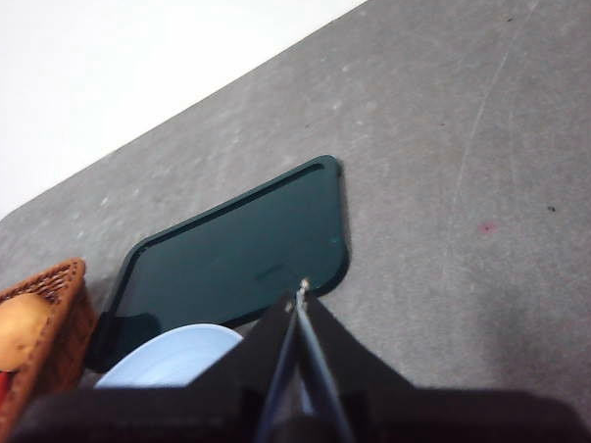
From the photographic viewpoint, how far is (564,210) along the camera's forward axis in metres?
0.26

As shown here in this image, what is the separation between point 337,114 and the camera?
483 mm

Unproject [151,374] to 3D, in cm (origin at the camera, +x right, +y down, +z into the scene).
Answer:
(-10.6, 11.3, 32.9)

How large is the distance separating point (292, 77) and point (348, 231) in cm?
35.8

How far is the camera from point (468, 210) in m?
0.30

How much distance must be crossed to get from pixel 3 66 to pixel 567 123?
85.6 cm

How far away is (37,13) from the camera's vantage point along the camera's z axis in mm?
707

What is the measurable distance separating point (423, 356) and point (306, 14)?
0.61 meters

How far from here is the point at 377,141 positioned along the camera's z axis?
1.331ft

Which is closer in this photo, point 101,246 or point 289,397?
point 289,397

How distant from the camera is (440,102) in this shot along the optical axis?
1.294 ft

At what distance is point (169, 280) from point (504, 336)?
297mm

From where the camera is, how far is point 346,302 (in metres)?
0.30

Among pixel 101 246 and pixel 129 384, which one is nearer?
pixel 129 384

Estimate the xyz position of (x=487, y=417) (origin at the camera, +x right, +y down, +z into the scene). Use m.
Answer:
(0.023, 0.024, 0.054)

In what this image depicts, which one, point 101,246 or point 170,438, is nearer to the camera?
point 170,438

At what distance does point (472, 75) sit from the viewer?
39.5 cm
